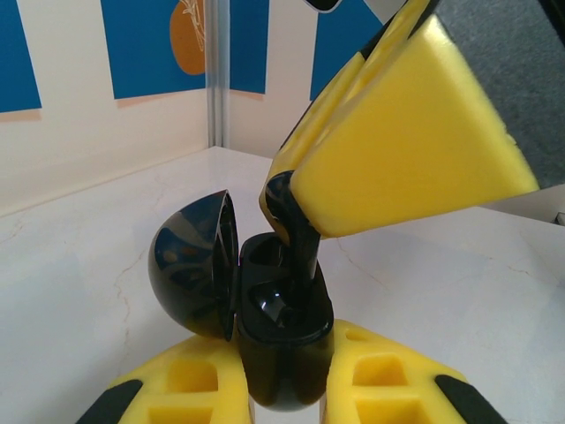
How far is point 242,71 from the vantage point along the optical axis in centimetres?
79.3

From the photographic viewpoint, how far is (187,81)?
0.750 meters

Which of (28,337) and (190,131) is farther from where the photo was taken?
(190,131)

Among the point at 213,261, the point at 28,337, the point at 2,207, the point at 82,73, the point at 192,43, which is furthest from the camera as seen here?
the point at 192,43

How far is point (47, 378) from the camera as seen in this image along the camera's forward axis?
0.838ft

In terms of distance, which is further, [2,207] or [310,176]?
[2,207]

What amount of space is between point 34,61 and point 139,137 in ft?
0.704

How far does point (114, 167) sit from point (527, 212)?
0.763 meters

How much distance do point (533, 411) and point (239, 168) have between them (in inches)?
22.45

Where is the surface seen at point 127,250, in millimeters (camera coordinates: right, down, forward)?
(-186, 48, 413)

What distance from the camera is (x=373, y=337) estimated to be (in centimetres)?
7.7

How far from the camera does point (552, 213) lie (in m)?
0.610

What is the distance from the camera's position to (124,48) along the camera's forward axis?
59.8cm

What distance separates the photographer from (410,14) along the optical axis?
8.0 cm

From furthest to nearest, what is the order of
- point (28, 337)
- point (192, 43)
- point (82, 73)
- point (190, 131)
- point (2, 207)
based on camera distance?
point (190, 131)
point (192, 43)
point (82, 73)
point (2, 207)
point (28, 337)

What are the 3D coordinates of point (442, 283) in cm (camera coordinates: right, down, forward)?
(18.2, 8.4, 39.4)

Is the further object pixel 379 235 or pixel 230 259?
pixel 379 235

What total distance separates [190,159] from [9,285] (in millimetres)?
431

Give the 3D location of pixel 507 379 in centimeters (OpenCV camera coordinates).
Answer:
(18.3, 13.9, 28.1)

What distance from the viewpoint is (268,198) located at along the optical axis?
3.22 inches

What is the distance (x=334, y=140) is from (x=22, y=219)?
535 millimetres

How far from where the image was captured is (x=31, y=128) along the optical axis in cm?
49.9

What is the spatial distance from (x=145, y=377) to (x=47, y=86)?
585 millimetres
